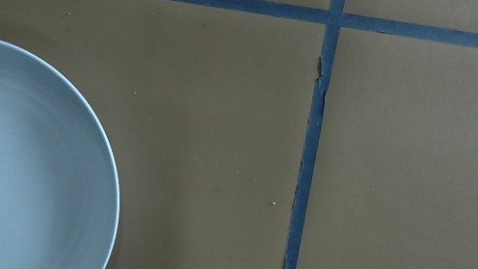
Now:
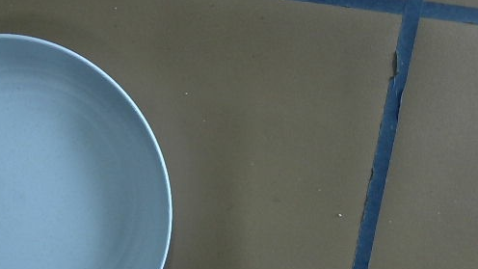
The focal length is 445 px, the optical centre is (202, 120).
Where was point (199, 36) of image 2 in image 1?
[147, 40]
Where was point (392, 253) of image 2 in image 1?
[321, 237]
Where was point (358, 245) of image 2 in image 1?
[291, 231]
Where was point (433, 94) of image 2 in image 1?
[352, 94]
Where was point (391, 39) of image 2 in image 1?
[316, 45]
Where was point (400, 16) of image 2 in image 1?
[323, 26]
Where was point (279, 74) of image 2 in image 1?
[219, 76]
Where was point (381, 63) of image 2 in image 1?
[308, 66]
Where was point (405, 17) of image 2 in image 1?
[327, 27]
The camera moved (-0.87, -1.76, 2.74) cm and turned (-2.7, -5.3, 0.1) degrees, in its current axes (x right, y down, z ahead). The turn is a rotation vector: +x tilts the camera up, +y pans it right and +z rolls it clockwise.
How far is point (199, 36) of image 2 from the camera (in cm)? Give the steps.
Same point in image 1: (147, 40)
Lens distortion: small
With the camera's turn undone = (147, 40) rotated by (2.7, 5.3, -0.1) degrees = (188, 19)
Parallax in y = 19 - 36 = -17 px
Pixels from centre = 19 - 120 = -101 px
Depth = (focal length * move down - pixels from centre * move ahead) / parallax = (445 * (-1.76) - (-101) * 2.74) / (-17) = (-783.2 - (-276.74)) / (-17) = -506.46 / (-17) = 29.8 cm
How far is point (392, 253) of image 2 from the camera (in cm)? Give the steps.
Same point in image 1: (321, 237)
Lens distortion: small
With the camera's turn undone = (321, 237) rotated by (2.7, 5.3, -0.1) degrees = (365, 218)
Parallax in y = 218 - 253 = -35 px
Pixels from centre = 218 - 120 = 98 px
Depth = (focal length * move down - pixels from centre * move ahead) / parallax = (445 * (-1.76) - 98 * 2.74) / (-35) = (-783.2 - 268.52) / (-35) = -1051.72 / (-35) = 30.0 cm
